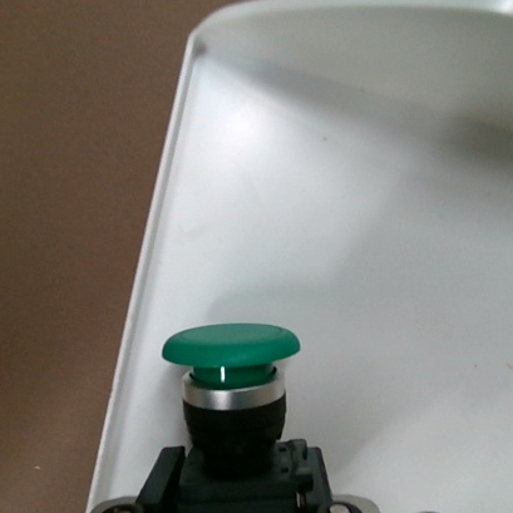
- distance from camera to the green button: 12.7 cm
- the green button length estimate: 3.4 cm
